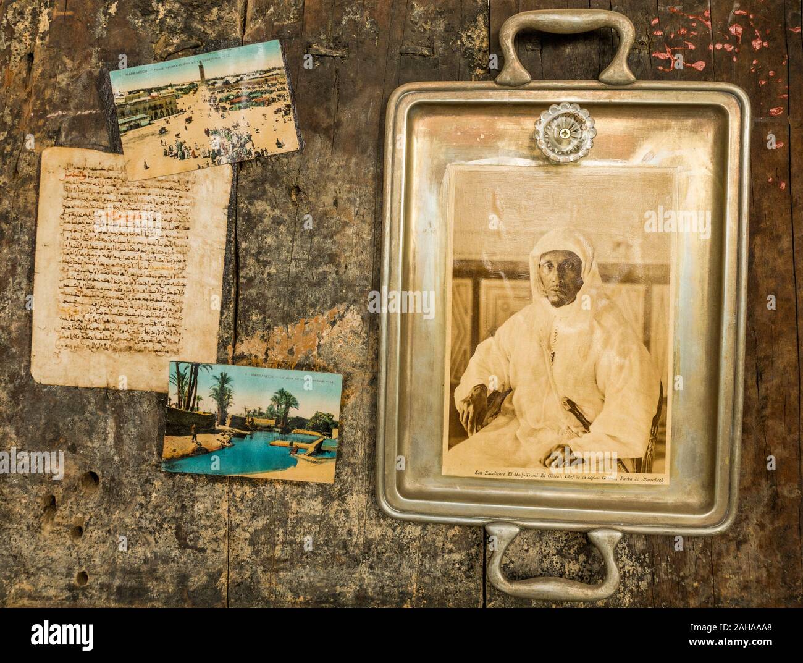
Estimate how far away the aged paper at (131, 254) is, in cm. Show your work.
Endpoints: (121, 155), (122, 390)
Real size ≈ 19.3 cm
Apparent size = √((122 - 121)² + (390 - 155)²) = 235 px
Focal length ≈ 690 px
Distance from the camera = focal length × real size / apparent size = 690 × 19.3 / 235 = 56.7 cm
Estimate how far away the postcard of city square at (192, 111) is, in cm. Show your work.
Endpoints: (117, 124), (290, 92)
Real size ≈ 14.3 cm
Apparent size = √((290 - 117)² + (124 - 92)²) = 176 px
Distance from the camera = focal length × real size / apparent size = 690 × 14.3 / 176 = 56.1 cm
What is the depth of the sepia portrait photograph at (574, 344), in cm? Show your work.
Endpoints: (564, 168), (564, 481)
Real size ≈ 24.8 cm
Apparent size = 481 - 168 = 313 px
Distance from the camera = focal length × real size / apparent size = 690 × 24.8 / 313 = 54.7 cm
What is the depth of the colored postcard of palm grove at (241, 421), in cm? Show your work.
Endpoints: (165, 416), (339, 428)
Real size ≈ 14.2 cm
Apparent size = √((339 - 165)² + (428 - 416)²) = 174 px
Distance from the camera = focal length × real size / apparent size = 690 × 14.2 / 174 = 56.3 cm
